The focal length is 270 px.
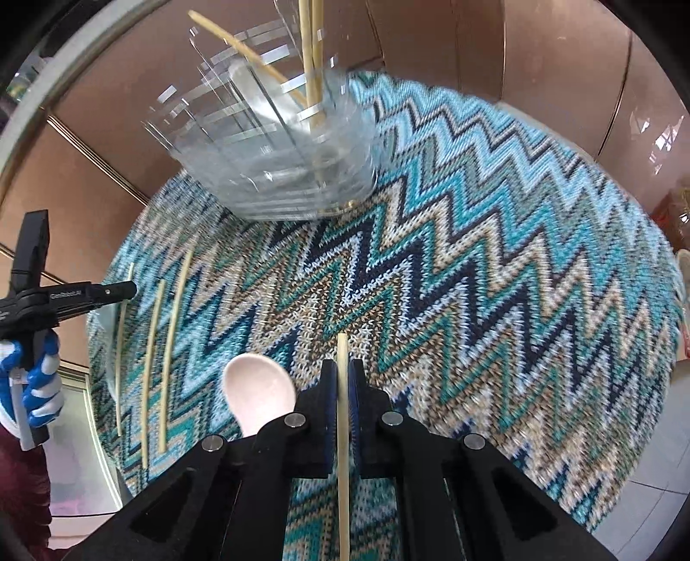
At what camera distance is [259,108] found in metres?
0.106

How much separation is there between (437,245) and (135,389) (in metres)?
0.309

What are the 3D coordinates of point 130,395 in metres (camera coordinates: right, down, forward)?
(-0.223, 0.100, 0.203)

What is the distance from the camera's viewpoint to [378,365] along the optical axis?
154 mm

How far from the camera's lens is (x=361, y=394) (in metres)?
0.086

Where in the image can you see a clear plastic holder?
[276,143]

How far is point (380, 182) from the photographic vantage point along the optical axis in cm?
20.2

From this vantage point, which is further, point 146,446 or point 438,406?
point 146,446

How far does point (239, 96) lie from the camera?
0.098 m

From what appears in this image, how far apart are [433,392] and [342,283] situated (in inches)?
3.60

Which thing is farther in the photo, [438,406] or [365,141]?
[365,141]

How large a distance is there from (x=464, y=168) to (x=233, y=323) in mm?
226

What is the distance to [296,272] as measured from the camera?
0.193 m

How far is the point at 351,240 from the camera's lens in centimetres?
18.9

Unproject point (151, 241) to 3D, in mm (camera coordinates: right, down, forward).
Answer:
(-247, -78, 276)

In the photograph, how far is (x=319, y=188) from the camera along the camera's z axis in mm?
167

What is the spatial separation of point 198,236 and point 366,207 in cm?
17.5

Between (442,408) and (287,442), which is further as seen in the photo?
(442,408)

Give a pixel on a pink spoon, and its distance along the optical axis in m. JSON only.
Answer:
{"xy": [259, 389], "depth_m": 0.152}
